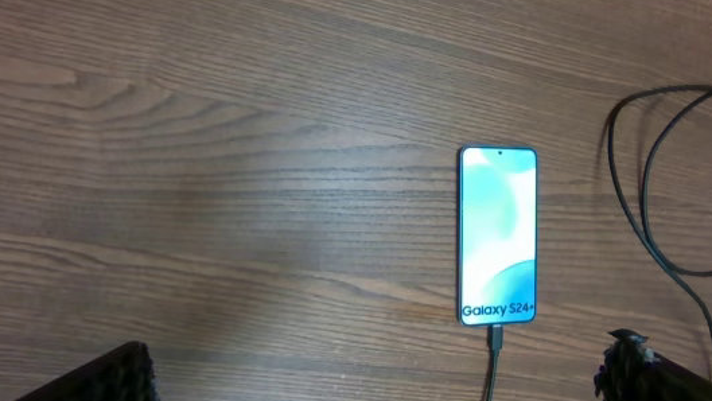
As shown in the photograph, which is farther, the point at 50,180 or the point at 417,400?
the point at 417,400

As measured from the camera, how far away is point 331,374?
0.36m

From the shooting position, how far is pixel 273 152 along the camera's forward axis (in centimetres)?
35.3

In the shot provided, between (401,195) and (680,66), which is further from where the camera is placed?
(680,66)

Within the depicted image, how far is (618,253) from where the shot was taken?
0.42 metres

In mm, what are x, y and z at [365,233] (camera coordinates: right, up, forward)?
(8, -28, 368)

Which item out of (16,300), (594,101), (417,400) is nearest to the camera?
(16,300)

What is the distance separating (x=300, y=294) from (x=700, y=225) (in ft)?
1.37

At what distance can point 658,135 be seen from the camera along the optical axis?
43.5cm

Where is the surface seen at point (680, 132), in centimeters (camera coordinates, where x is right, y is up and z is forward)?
(33.3, 7.0, 44.0)

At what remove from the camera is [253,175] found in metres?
0.35

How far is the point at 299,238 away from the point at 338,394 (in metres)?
0.14

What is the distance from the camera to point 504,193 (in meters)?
0.39

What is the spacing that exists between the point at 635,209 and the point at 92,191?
48.4cm

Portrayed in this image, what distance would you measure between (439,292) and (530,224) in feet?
0.34

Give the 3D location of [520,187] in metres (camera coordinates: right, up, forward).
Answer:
(0.147, 0.011, 0.389)

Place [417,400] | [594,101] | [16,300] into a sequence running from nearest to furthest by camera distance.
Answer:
[16,300] → [417,400] → [594,101]

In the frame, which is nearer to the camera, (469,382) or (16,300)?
(16,300)

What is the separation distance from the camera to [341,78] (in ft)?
1.20

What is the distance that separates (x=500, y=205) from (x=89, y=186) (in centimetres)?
32.9

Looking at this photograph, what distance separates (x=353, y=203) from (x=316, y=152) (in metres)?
0.05

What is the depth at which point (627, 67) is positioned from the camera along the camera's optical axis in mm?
427

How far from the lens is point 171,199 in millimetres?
336
